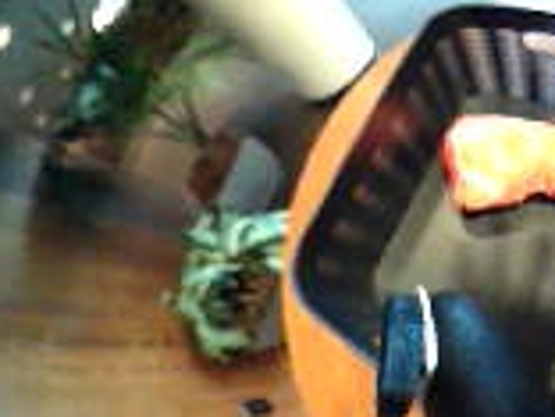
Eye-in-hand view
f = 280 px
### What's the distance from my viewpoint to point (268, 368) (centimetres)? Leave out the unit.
115.3

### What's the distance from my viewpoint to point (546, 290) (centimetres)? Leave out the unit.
19.7

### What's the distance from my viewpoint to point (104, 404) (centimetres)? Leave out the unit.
61.3

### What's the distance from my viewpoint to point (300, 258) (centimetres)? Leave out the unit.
28.0

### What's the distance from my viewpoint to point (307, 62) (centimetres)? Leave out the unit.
164.2

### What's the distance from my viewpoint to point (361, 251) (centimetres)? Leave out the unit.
32.6

